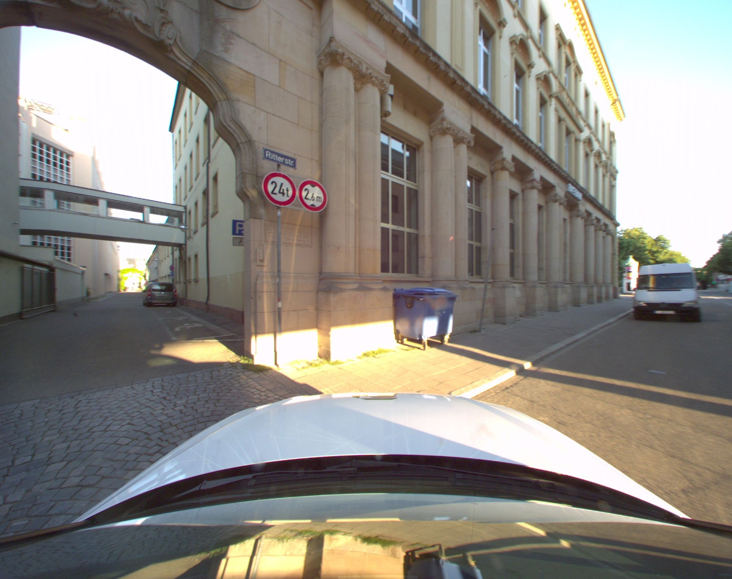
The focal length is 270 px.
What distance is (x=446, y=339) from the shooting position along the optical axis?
6.95 meters

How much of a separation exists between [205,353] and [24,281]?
1112cm

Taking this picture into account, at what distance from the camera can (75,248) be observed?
91.9ft

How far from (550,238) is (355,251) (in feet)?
42.1

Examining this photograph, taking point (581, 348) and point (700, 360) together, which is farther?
point (581, 348)

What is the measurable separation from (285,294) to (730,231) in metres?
103

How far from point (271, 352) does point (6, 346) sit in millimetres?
6308

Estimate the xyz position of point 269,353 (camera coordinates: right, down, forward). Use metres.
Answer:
(-1.79, 1.13, 4.82)

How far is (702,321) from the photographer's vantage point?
35.7ft

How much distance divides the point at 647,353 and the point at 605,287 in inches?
746

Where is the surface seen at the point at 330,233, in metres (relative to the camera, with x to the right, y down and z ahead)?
(-0.78, -1.05, 5.34)

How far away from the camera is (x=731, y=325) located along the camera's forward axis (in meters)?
9.68

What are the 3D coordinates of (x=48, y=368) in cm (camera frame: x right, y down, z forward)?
(-527, 130, 447)

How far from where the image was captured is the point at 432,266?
314 inches

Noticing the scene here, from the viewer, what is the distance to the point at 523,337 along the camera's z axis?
25.6ft

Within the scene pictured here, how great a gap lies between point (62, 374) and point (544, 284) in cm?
1675

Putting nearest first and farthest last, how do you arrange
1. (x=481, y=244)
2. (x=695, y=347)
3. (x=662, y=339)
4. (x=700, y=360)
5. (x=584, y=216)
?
(x=700, y=360) → (x=695, y=347) → (x=662, y=339) → (x=481, y=244) → (x=584, y=216)

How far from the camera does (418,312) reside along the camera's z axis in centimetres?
613

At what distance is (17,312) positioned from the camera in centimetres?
989

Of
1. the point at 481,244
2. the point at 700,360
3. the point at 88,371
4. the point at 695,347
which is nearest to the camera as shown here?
the point at 88,371

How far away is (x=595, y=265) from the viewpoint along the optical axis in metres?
21.4

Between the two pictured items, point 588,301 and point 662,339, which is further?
point 588,301
